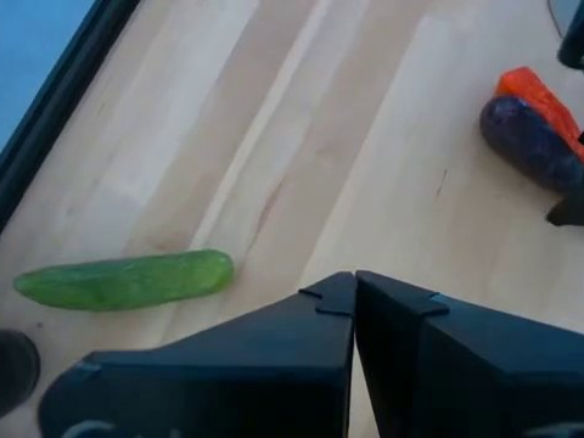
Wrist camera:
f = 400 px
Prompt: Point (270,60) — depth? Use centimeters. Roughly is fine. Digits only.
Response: 36

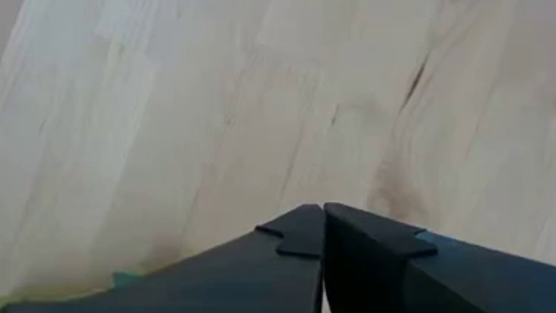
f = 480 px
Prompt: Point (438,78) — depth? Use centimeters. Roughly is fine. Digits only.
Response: 28

